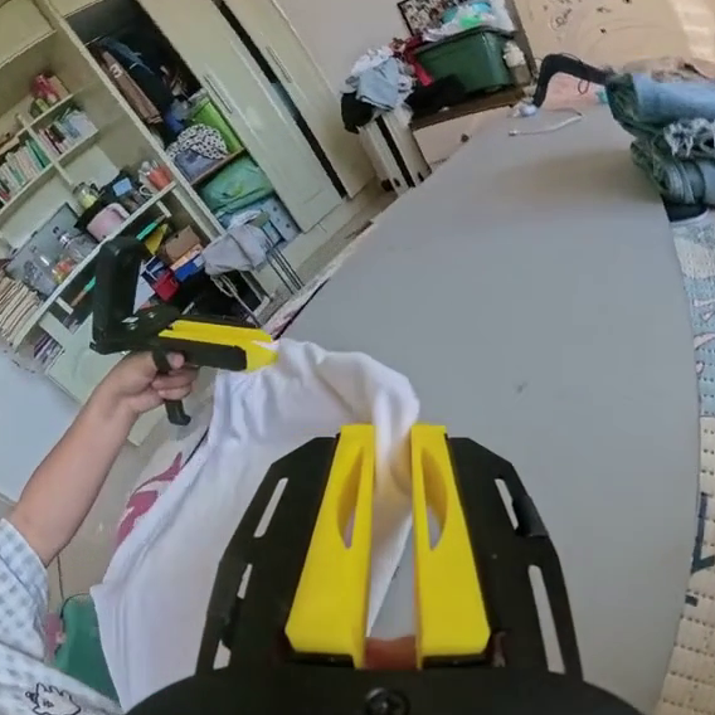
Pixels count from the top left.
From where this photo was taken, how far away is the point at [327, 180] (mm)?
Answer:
2592 mm
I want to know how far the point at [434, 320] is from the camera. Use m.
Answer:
0.355 m
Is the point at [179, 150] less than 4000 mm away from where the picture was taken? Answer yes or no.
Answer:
yes
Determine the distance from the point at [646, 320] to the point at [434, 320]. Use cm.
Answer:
19.8 cm
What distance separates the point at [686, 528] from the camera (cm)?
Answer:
12.4 cm
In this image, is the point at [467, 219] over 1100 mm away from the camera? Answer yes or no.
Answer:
no
